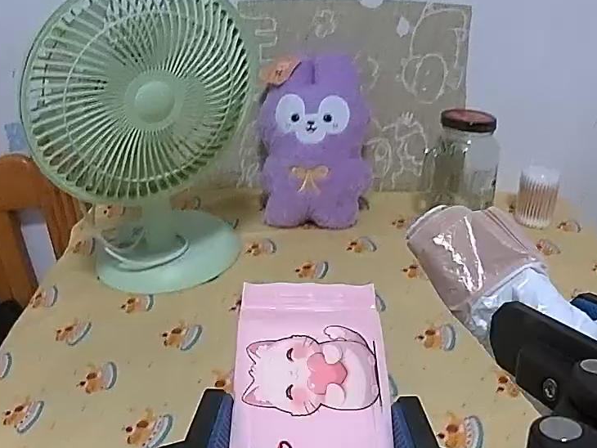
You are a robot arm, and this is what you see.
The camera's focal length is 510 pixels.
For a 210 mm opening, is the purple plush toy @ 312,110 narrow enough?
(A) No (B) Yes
(B)
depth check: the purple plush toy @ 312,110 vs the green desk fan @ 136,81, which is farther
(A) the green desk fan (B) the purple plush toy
(B)
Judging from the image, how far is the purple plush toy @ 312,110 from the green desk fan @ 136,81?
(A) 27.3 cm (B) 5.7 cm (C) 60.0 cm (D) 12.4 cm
(A)
